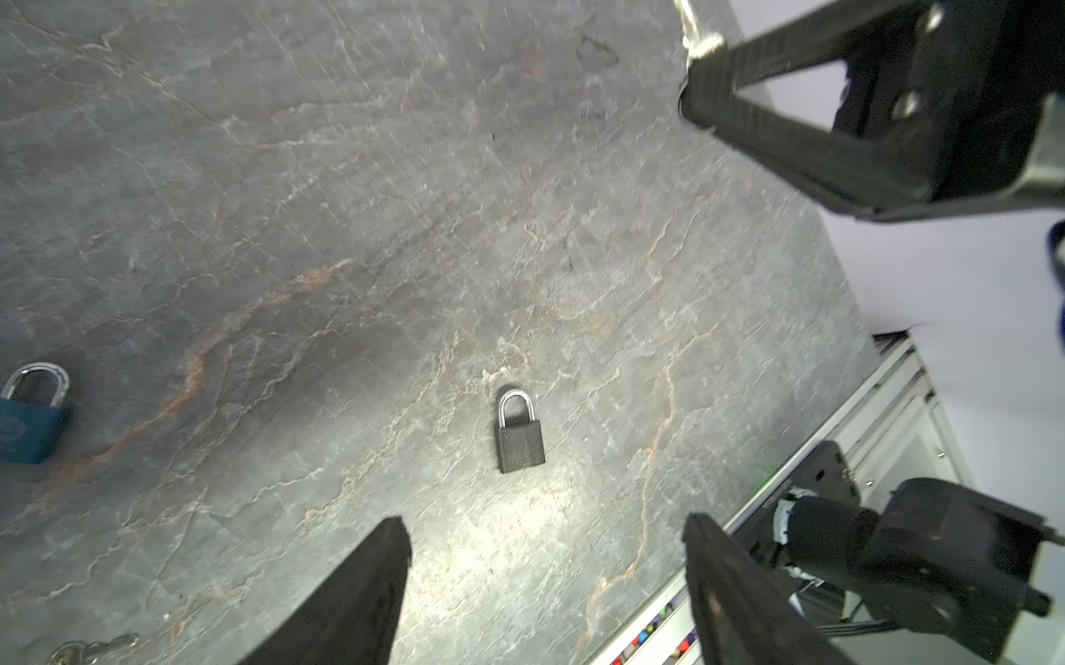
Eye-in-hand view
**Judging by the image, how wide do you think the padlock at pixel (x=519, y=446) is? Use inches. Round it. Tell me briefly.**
Edge to edge, the padlock at pixel (x=519, y=446) spans 1 inch.

